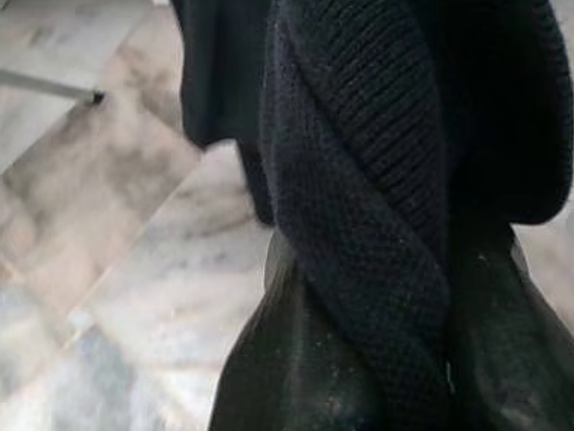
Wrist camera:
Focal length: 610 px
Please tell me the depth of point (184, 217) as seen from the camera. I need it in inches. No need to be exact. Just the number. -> 37
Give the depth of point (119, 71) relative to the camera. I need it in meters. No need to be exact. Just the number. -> 1.15
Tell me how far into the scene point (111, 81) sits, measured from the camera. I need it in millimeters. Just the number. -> 1137
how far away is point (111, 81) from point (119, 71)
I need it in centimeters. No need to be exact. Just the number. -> 3
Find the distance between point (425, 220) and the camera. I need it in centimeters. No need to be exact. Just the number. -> 6
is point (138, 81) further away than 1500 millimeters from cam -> nope
